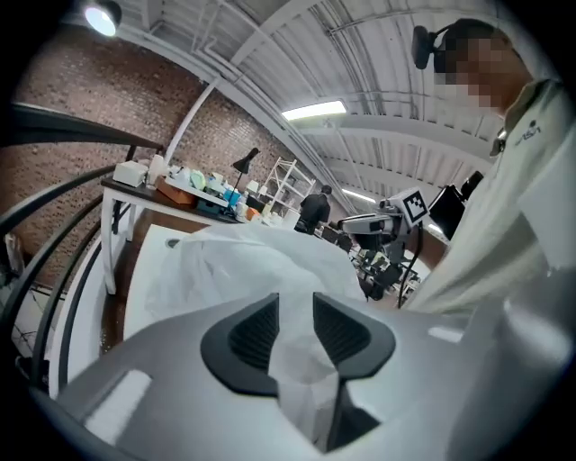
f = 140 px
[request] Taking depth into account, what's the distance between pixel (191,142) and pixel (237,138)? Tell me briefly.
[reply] I get 0.92 m.
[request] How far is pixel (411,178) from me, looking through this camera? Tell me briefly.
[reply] The depth is 2.44 m.
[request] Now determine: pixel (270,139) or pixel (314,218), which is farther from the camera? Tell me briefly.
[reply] I'd go with pixel (270,139).
